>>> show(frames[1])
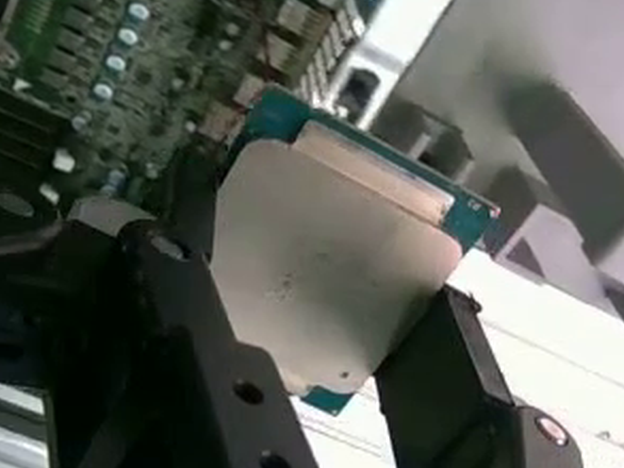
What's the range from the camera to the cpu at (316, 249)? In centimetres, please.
14.1
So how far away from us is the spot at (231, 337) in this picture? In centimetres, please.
9.3
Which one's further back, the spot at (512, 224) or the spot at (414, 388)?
spot at (512, 224)
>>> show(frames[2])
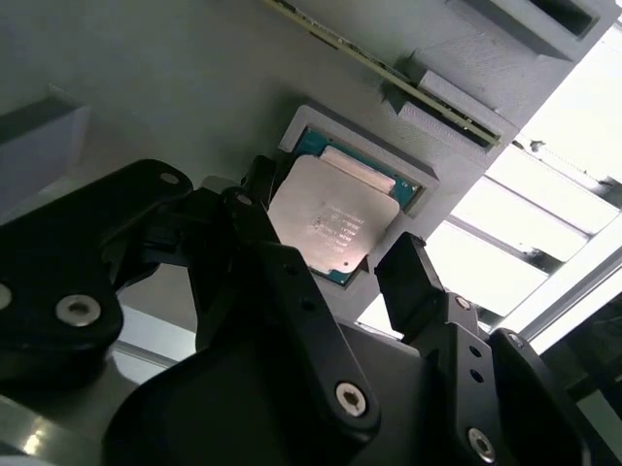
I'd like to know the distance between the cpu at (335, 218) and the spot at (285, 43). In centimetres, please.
6.3
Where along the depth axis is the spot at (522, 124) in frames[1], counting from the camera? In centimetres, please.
43.2
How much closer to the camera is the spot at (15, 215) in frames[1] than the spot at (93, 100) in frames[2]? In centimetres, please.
3.8
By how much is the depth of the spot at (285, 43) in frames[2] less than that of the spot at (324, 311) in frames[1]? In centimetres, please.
2.0
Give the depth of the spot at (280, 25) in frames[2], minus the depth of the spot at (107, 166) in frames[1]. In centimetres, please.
-29.5
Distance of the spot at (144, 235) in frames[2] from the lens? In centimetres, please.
9.8
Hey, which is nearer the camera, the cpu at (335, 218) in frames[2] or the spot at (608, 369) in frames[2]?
cpu at (335, 218) in frames[2]
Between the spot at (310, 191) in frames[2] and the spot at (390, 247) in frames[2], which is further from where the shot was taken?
spot at (390, 247) in frames[2]
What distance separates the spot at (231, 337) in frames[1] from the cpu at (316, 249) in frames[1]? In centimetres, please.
5.0
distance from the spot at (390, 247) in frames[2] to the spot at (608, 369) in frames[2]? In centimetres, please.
133.6
